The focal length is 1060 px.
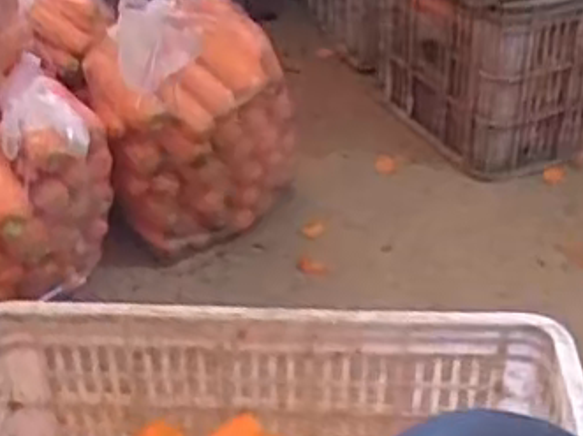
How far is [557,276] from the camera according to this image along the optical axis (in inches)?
59.80

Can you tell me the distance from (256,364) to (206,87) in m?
0.48

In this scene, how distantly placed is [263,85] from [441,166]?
424 mm

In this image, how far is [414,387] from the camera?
0.96 metres

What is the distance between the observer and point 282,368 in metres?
0.96

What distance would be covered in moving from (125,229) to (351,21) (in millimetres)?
803

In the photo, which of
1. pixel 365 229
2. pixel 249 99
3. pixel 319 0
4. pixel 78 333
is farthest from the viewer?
pixel 319 0

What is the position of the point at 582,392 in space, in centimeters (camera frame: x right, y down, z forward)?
(22.5, 13.6, 83.8)

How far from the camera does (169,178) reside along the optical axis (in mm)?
1358

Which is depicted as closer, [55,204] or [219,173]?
[55,204]

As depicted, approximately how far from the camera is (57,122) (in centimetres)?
123.1

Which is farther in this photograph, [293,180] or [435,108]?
[435,108]

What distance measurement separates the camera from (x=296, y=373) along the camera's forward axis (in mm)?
963

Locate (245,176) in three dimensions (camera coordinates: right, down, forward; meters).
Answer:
(-0.064, -0.058, 1.489)

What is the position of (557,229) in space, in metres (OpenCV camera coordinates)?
(0.381, 0.017, 1.558)

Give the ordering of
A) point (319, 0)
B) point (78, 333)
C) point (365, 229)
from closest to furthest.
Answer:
point (78, 333), point (365, 229), point (319, 0)

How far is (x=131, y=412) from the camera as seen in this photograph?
1013mm

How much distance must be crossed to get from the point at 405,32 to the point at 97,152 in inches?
27.32

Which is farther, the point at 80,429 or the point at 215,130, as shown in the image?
the point at 215,130

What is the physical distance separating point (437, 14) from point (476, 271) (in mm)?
429

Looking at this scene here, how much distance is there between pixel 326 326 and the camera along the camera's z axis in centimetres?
93.2

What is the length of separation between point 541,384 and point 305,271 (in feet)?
1.80

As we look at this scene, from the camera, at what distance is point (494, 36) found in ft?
5.17
